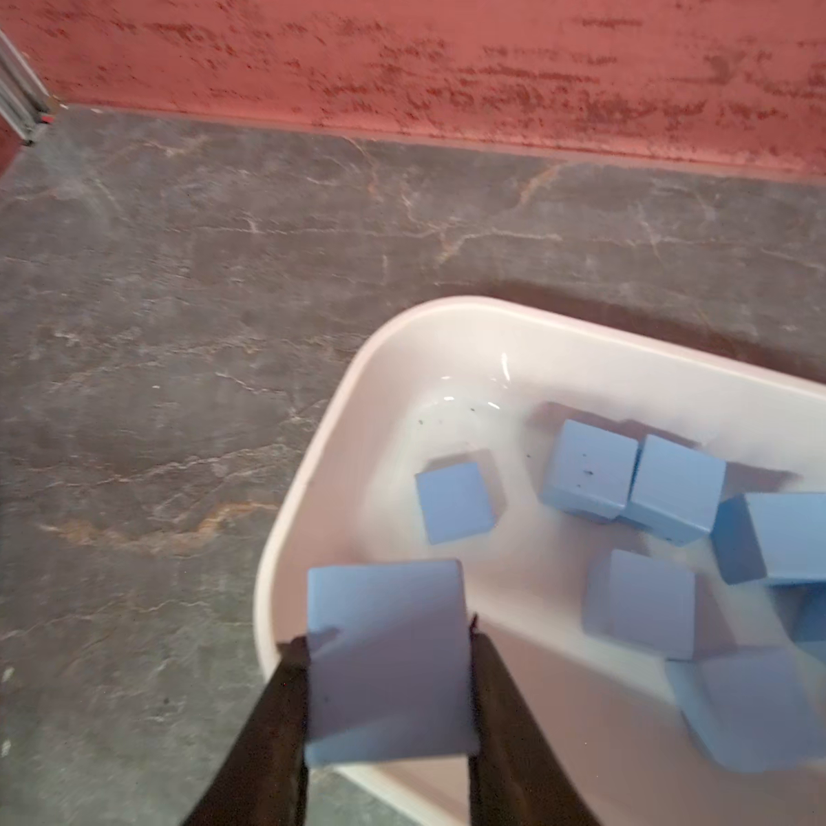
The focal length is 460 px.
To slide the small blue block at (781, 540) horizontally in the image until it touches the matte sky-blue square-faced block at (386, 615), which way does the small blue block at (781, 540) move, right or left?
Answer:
Left.
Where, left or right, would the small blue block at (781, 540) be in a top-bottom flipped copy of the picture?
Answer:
Right.
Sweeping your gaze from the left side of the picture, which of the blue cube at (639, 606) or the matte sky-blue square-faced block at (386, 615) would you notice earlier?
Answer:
The matte sky-blue square-faced block.
